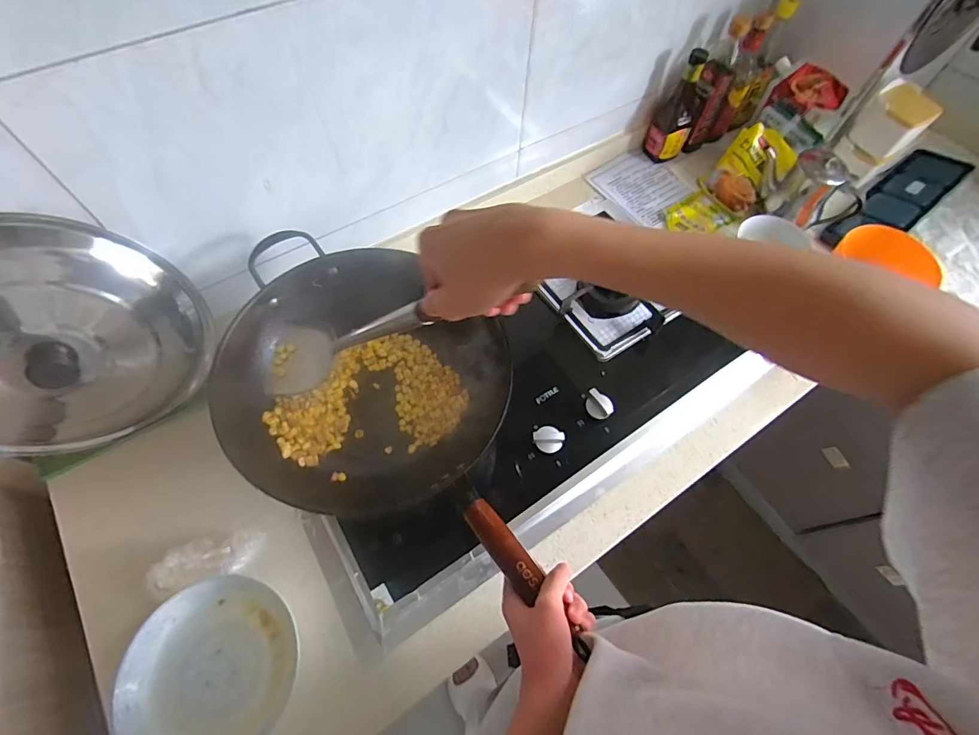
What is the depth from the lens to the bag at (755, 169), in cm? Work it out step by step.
Edge pixels: (779, 132), (722, 205)
Real size across the line of sight ≈ 18.2 cm
Size in pixels = √((779 − 722)² + (205 − 132)²) = 93 px
Focal length ≈ 460 px
Distance from the camera = focal length × real size ÷ size in pixels = 460 × 18.2 ÷ 93 = 90.0 cm
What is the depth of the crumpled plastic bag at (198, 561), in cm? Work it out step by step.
Edge pixels: (145, 580), (267, 538)
Real size across the line of sight ≈ 16.6 cm
Size in pixels = √((267 − 145)² + (580 − 538)²) = 129 px
Distance from the camera = focal length × real size ÷ size in pixels = 460 × 16.6 ÷ 129 = 59.2 cm
